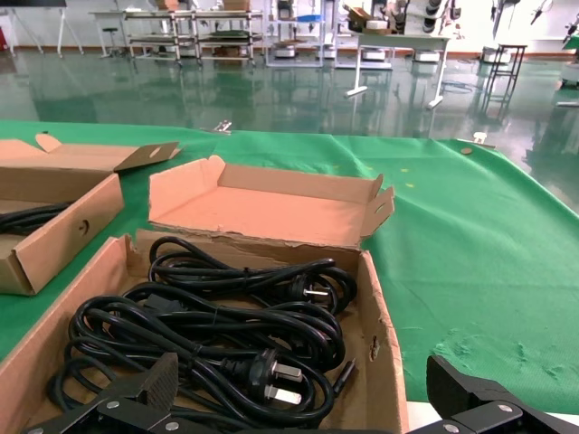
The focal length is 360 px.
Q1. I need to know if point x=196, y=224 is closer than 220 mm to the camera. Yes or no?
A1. no

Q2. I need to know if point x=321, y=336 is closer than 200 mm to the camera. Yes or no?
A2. no

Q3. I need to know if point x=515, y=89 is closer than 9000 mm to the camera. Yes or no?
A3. yes

